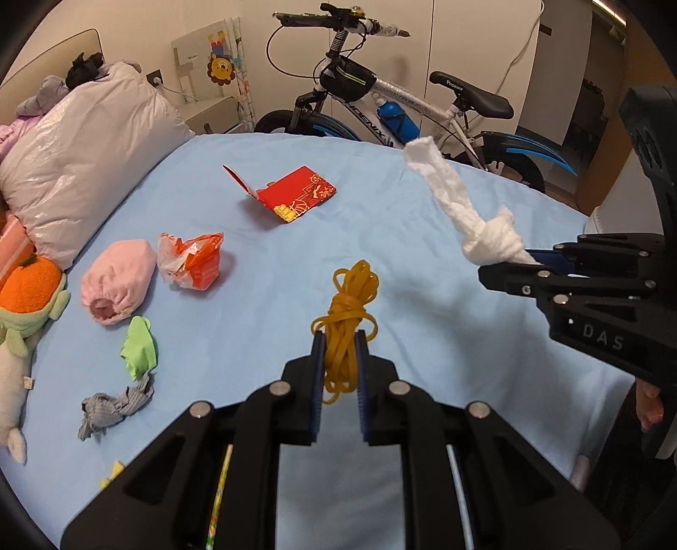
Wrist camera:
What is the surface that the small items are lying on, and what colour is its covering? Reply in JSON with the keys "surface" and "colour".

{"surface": "bed", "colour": "light blue"}

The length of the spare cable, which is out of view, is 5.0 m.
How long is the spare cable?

5.0 m

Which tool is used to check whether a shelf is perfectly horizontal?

A spirit level

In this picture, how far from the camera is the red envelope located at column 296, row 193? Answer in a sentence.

It's roughly 356 millimeters from the lens.

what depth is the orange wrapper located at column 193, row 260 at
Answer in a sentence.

It's about 226 millimeters away.

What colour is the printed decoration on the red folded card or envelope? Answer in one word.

Gold

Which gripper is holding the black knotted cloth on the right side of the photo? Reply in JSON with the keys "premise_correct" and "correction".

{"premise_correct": false, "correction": "The knotted cloth held by the gripper on the right is white, not black."}

